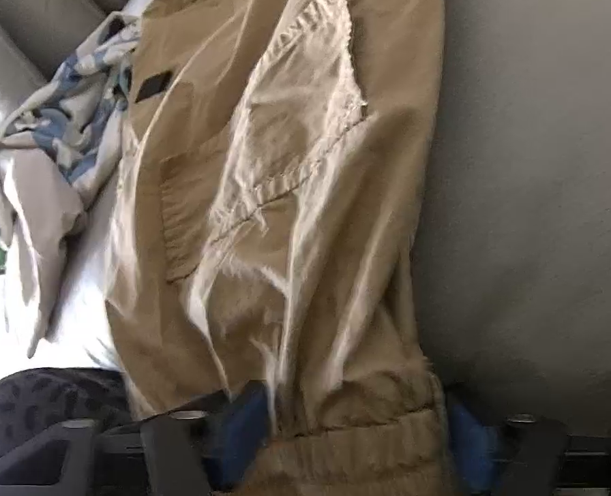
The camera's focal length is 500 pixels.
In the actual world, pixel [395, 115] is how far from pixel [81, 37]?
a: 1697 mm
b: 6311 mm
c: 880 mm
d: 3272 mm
c

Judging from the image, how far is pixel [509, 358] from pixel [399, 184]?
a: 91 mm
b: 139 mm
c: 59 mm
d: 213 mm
c

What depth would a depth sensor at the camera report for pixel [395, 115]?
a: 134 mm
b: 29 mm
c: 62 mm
a

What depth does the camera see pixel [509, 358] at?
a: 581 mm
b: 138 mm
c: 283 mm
b

